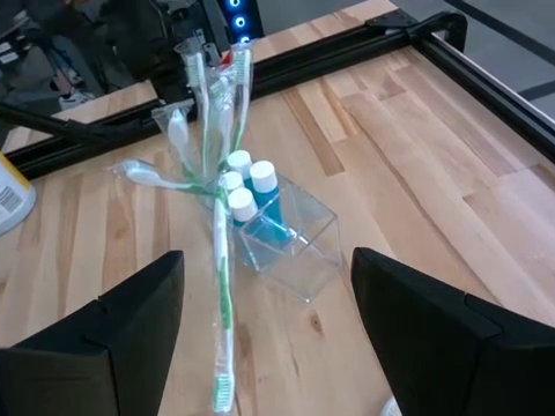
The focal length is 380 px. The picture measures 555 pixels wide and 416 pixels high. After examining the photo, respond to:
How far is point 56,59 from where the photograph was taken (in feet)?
4.681

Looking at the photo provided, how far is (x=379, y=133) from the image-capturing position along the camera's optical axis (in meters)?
0.476

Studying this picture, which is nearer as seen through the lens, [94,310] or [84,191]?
[94,310]

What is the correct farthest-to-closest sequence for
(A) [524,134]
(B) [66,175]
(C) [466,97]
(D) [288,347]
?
(B) [66,175] → (C) [466,97] → (A) [524,134] → (D) [288,347]

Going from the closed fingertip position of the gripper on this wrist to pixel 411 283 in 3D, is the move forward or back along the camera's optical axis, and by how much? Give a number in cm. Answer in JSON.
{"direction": "back", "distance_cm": 2.2}

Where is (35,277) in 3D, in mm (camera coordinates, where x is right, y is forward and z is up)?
(-297, 433, -86)

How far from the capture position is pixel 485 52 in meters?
1.924

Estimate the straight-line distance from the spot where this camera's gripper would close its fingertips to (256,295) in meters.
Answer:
0.266

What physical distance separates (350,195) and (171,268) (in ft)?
1.151

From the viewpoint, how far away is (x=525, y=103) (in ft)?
1.438

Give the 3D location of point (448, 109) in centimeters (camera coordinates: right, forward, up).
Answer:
(20.7, 48.0, 12.1)

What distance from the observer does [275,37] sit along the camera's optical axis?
0.686 meters

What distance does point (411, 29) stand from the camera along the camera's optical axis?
0.565m

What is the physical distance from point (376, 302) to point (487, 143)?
0.399 meters

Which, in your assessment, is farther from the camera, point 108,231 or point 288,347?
point 108,231

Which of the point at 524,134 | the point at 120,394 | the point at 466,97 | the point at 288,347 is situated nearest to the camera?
the point at 120,394

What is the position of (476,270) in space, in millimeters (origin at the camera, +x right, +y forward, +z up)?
(172, 344, -55)

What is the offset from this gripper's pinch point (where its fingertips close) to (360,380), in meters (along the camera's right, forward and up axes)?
(0.065, 0.194, -0.118)

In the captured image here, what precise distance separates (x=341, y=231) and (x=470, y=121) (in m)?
0.210

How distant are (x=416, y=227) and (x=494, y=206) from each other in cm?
7.5

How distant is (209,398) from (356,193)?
252 mm

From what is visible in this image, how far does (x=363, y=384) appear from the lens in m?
0.302

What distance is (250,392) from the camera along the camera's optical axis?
0.311 m

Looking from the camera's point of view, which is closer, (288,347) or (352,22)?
(288,347)

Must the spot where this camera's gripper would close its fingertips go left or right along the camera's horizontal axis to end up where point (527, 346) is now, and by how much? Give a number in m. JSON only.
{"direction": "right", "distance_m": 0.039}

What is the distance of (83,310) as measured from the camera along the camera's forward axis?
0.221ft

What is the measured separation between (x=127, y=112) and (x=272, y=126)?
0.808 ft
